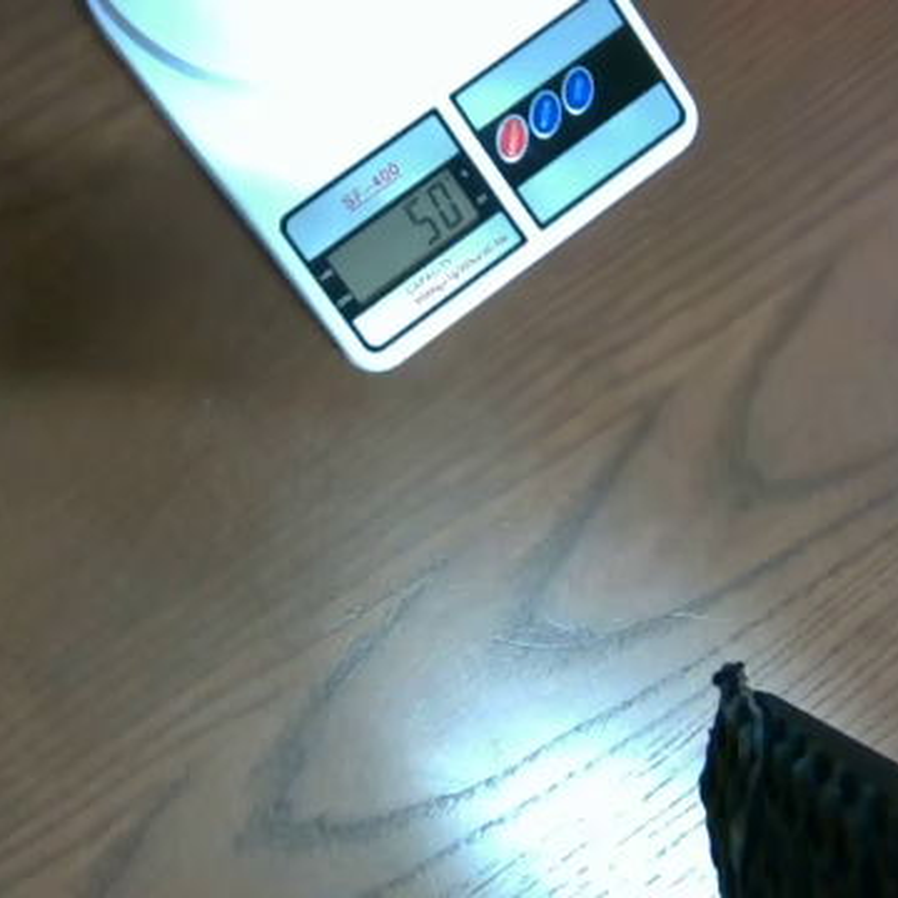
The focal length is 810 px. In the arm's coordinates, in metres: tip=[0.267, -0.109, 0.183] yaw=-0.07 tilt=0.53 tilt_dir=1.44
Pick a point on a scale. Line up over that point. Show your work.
Scale: at (420, 133)
Where the gripper would land: (311, 588)
Error right in the image ~ 0.034 m
Error up in the image ~ 0.154 m
Image right, in the arm's axes = (cos(yaw), sin(yaw)) = (cos(-0.07), sin(-0.07)) = (0.998, -0.070)
Image up, in the arm's axes = (-sin(yaw), cos(yaw)) = (0.070, 0.998)
Move = error right * image right + error up * image up = 0.034 * (0.998, -0.070) + 0.154 * (0.070, 0.998) = (0.045, 0.151) m
Target = tip + move = (0.267, -0.109) + (0.045, 0.151) = (0.312, 0.042) m
Length of the move = sqrt(0.045**2 + 0.151**2) = 0.158 m
Lined up before moving (within 0.02 m)? 0.158 >= 0.02, so no
